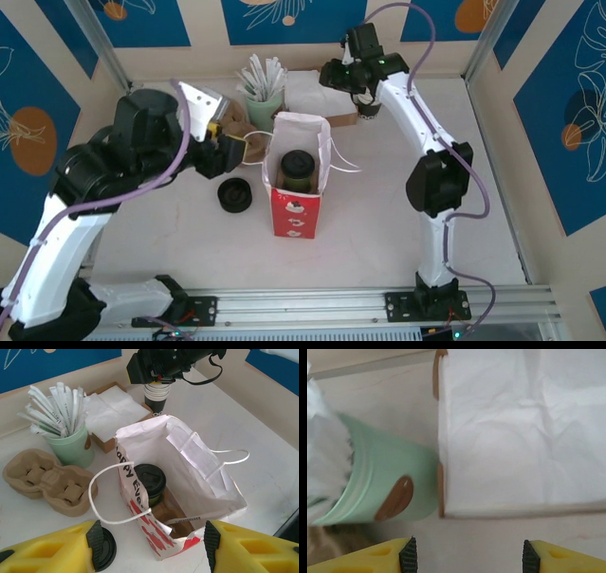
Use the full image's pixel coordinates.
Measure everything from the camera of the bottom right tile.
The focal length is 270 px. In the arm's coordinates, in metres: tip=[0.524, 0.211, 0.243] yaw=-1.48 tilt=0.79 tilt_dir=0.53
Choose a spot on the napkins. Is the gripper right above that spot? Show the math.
Napkins: pixel (542, 408)
Where the gripper would land: (550, 531)
Error right in the image ≈ 0.006 m, ignoring height (the point only appears left of the landing spot because of the viewpoint)
Error up in the image ≈ 0.124 m
Image right, in the arm's axes = (cos(yaw), sin(yaw)) = (cos(-1.48), sin(-1.48)) = (0.091, -0.996)
Image up, in the arm's axes = (-sin(yaw), cos(yaw)) = (0.996, 0.091)
Move = error right × image right + error up × image up = 0.006 × (0.091, -0.996) + 0.124 × (0.996, 0.091) = (0.124, 0.005) m
Target = tip + move = (0.524, 0.211) + (0.124, 0.005) = (0.648, 0.216) m
Length of the move = √(0.124² + 0.005²) = 0.124 m
Lined up (within 0.02 m)? 0.124 ≥ 0.02, so no
